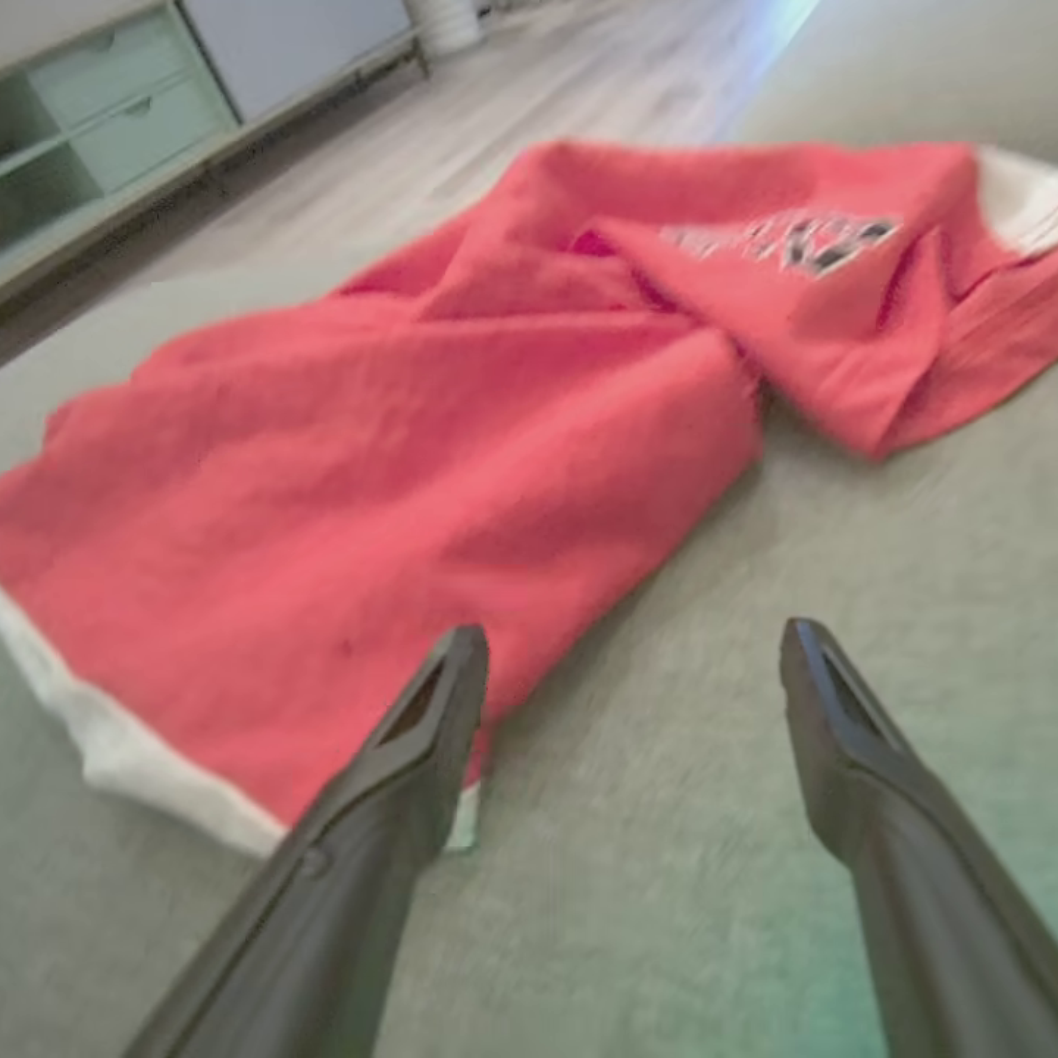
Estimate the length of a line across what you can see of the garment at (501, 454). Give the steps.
Actual size ≈ 31.6 cm
Edges: (60, 717), (1008, 154)
Apparent size = √((1008 - 60)² + (717 - 154)²) = 1103 px
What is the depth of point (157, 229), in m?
2.069
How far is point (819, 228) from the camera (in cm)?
21.1
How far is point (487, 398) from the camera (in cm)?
18.4
